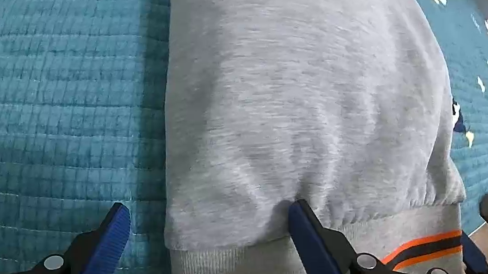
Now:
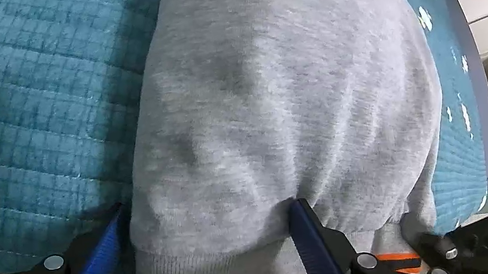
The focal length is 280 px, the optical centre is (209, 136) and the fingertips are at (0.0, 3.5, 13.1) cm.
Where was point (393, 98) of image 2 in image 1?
[386, 82]
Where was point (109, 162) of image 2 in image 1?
[154, 185]
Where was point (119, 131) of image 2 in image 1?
[159, 159]
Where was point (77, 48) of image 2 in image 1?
[114, 98]
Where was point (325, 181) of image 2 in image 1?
[331, 175]
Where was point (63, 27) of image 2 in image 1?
[99, 83]
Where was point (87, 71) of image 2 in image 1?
[126, 115]
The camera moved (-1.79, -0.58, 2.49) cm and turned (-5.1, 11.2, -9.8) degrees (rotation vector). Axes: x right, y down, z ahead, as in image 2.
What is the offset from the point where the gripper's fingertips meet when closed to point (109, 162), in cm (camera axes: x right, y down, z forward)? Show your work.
In image 1: (154, 185)
Lens distortion: too large to triangulate
Estimated depth: about 12.2 cm
Right of the camera: about -4.6 cm
Down from the camera: about 1.2 cm
From the fingertips = (right, down, depth) - fingertips = (-4.6, 1.2, 12.2) - (0.0, 3.5, 13.1) = (-4.6, -2.3, -0.9) cm
Between the fingers? no
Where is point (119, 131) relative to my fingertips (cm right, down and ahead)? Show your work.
In image 1: (159, 159)
Lens distortion: too large to triangulate
Estimated depth: about 12.7 cm
Right of the camera = (x - centre x) * depth / focal length = (119 - 209) * 12.7 / 280 = -4.1 cm
Down from the camera = (y - centre y) * depth / focal length = (131 - 136) * 12.7 / 280 = -0.2 cm
From the fingertips = (right, down, depth) - fingertips = (-4.1, -0.2, 12.7) - (0.0, 3.5, 13.1) = (-4.1, -3.7, -0.4) cm
Between the fingers? no
